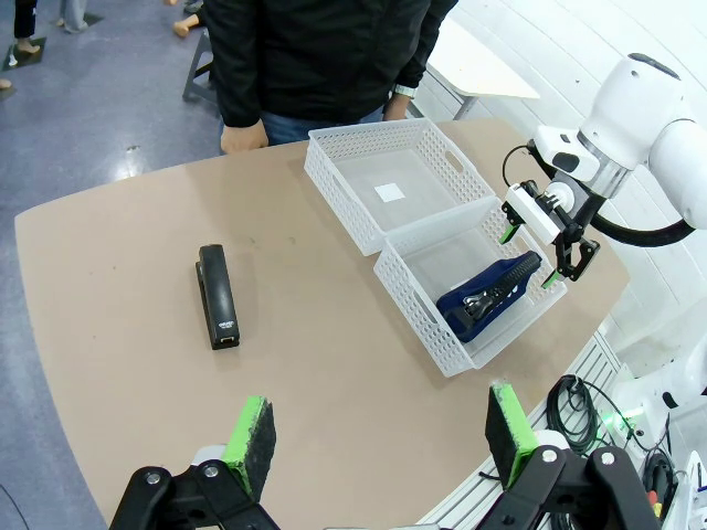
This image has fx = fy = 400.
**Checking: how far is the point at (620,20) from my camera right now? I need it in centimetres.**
135.8

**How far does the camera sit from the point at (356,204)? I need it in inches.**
21.6

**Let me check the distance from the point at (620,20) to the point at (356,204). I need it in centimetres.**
194.9

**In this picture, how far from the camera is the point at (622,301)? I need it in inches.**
75.3

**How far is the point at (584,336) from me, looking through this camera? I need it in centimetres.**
72.1

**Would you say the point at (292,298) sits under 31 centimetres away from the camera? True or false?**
False.

